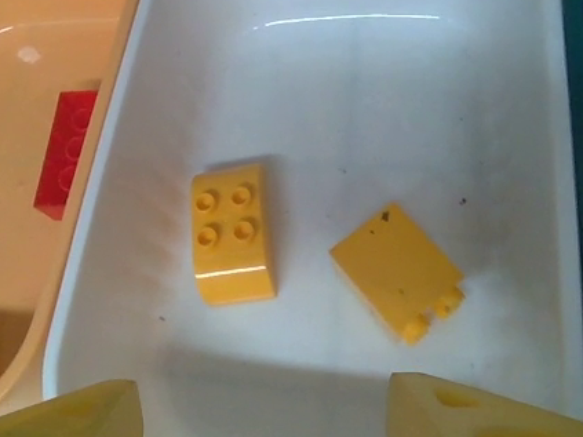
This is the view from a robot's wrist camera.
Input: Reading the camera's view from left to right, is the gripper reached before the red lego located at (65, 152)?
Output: no
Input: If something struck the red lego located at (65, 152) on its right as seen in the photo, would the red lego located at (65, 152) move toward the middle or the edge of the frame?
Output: the edge
